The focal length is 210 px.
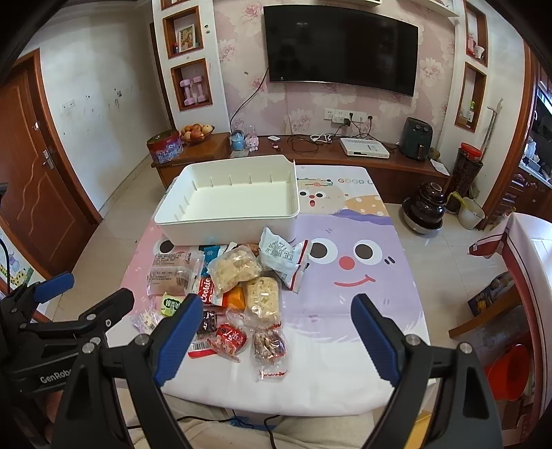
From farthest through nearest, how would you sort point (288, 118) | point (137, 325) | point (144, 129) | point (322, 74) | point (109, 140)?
point (144, 129) → point (109, 140) → point (288, 118) → point (322, 74) → point (137, 325)

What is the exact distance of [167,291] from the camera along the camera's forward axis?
14.15 inches

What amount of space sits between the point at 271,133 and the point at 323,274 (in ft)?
4.69

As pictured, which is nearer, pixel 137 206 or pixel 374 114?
pixel 374 114

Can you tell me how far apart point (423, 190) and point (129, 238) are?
217.6 cm

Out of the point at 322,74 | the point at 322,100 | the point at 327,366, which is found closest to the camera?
the point at 327,366

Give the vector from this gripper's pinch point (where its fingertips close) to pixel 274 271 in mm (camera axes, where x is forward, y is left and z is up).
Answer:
(252, 5, -26)

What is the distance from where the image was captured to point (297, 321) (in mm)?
328

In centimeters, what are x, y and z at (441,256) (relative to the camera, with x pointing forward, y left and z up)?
(109.9, -110.3, -12.8)

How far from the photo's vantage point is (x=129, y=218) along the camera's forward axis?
1.56 meters

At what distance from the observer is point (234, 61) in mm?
1062

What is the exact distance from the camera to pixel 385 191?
134.9 centimetres

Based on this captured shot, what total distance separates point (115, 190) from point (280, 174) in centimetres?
218.4

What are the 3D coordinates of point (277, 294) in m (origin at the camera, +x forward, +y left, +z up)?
(0.345, -0.001, -0.095)

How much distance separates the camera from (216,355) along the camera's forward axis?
11.55 inches

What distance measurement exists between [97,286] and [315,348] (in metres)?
1.59

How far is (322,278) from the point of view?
378 millimetres

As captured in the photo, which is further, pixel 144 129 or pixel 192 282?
pixel 144 129

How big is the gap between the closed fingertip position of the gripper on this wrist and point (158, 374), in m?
0.09

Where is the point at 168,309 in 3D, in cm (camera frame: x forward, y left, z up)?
(33.7, 20.0, -13.3)

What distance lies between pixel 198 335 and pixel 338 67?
155.7 centimetres

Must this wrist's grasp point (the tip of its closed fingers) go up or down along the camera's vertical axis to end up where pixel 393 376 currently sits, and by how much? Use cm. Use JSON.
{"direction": "down", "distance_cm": 1.7}

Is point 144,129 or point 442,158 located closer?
point 442,158

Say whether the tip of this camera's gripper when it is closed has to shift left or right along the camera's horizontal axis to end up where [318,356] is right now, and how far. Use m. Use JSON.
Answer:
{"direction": "right", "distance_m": 0.063}

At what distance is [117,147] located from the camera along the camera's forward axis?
5.522 ft

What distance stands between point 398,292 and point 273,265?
243mm

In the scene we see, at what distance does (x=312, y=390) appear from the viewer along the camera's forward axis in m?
0.25
